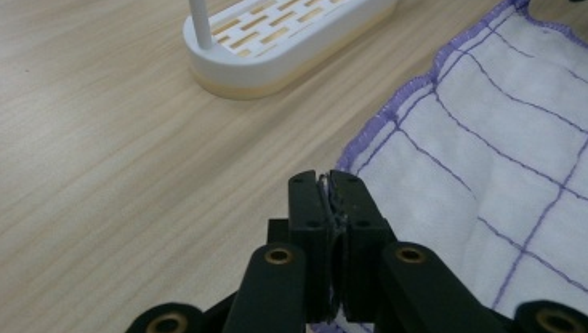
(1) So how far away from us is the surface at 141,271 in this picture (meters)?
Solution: 0.140 m
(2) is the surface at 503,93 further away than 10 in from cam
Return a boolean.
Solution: False
